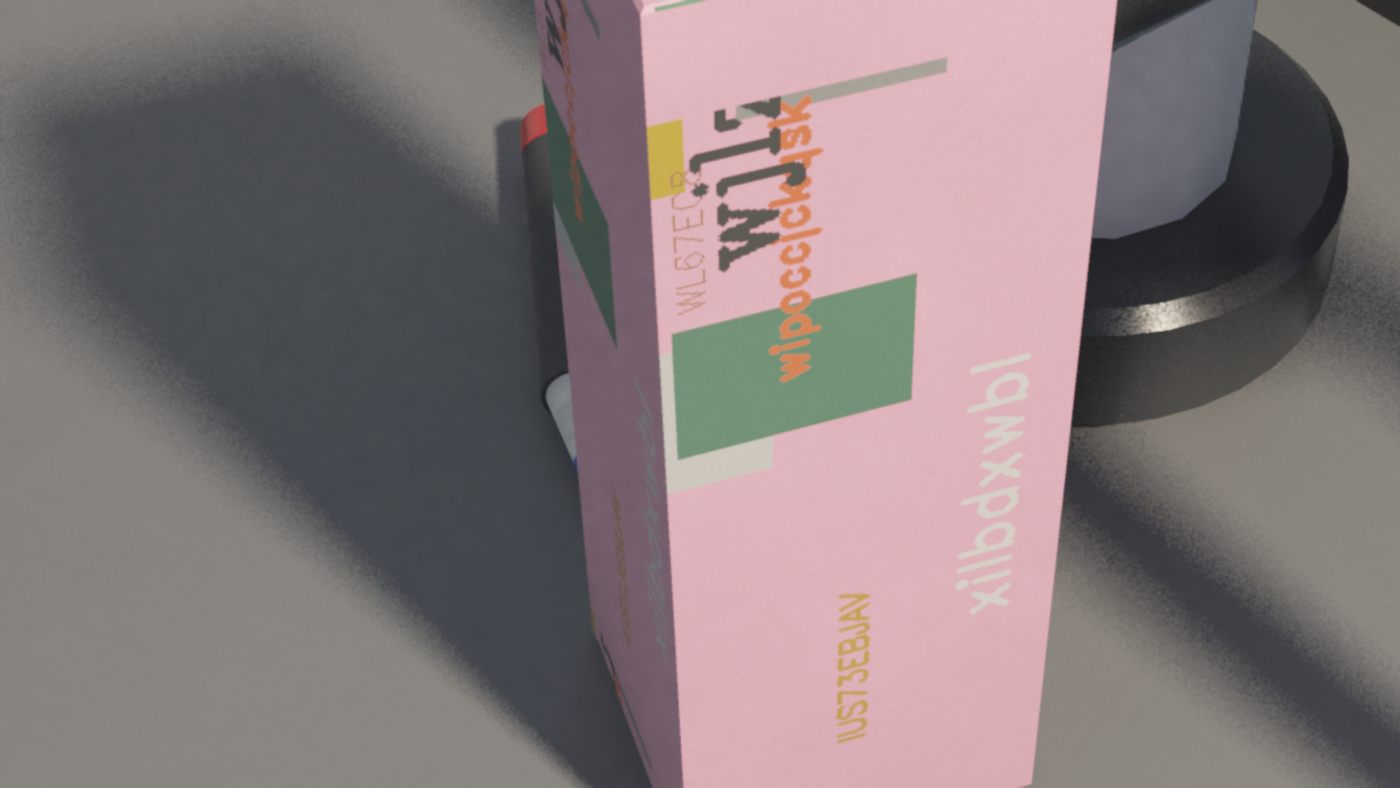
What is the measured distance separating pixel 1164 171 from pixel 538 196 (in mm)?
144

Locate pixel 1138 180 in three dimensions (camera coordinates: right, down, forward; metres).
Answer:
(0.091, -0.045, 0.546)

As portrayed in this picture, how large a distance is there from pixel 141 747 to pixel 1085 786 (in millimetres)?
184

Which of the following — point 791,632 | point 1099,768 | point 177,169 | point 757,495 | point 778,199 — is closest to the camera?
point 778,199

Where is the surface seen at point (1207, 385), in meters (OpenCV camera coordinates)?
(0.108, -0.002, 0.560)

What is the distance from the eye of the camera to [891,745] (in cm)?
47.7

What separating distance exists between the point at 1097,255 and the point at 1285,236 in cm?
4.0

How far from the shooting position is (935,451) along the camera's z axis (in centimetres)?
42.2

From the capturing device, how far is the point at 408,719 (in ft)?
1.696

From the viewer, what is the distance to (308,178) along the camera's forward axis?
24.77 inches

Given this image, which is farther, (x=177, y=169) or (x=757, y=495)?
(x=177, y=169)

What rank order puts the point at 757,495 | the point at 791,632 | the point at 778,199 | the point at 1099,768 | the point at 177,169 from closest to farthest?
the point at 778,199
the point at 757,495
the point at 791,632
the point at 1099,768
the point at 177,169

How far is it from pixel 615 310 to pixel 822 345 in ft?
0.120

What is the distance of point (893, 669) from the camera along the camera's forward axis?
1.511 feet

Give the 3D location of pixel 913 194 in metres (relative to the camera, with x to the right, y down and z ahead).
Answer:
(0.031, -0.029, 0.380)

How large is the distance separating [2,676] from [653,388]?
0.195 m

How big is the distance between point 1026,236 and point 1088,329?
0.152 m

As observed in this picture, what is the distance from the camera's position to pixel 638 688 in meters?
0.489

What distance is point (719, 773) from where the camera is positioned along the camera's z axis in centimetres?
46.6

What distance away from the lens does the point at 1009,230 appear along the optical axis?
1.284 feet

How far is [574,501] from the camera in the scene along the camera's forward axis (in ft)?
1.822

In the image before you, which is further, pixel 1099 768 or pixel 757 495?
pixel 1099 768

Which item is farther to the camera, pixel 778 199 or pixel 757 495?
pixel 757 495
